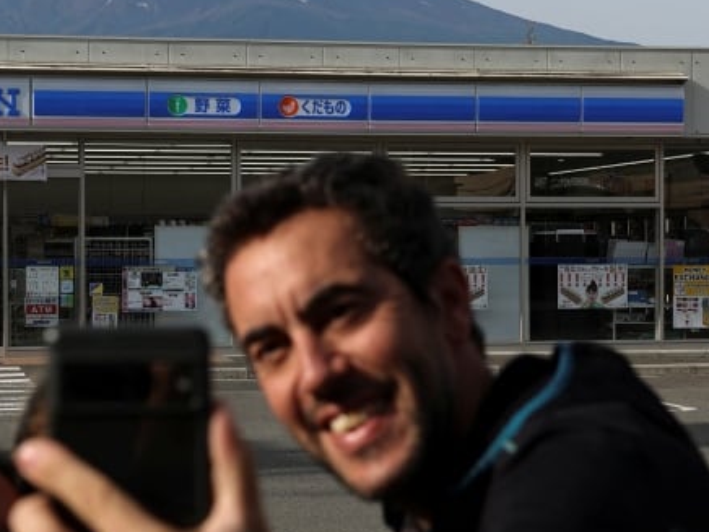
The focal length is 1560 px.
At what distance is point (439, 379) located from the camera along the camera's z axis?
1690 millimetres

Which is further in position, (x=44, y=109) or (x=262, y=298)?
(x=44, y=109)

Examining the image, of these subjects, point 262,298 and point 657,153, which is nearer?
point 262,298

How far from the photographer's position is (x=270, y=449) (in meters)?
12.9

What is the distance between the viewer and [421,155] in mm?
21910

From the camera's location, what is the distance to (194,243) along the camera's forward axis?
21.0 meters

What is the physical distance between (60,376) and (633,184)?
70.9ft

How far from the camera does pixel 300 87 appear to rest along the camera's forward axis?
68.7 feet

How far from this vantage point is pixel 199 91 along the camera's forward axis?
20754 mm

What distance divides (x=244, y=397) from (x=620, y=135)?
7.35 metres

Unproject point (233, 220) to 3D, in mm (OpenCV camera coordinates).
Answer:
(-131, -49, 1683)

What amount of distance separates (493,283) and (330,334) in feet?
66.8

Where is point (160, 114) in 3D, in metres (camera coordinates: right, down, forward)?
(-2.57, -2.01, 20.63)

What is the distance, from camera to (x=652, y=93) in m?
21.9

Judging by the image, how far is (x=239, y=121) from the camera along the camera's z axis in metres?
20.8

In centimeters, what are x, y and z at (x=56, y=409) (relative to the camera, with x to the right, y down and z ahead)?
(-21, 10, 108)

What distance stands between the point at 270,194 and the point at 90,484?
70 cm

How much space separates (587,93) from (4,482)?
20.3 m

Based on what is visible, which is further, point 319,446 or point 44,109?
point 44,109

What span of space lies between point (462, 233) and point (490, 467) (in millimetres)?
20079

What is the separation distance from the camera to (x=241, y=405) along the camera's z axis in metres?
16.5
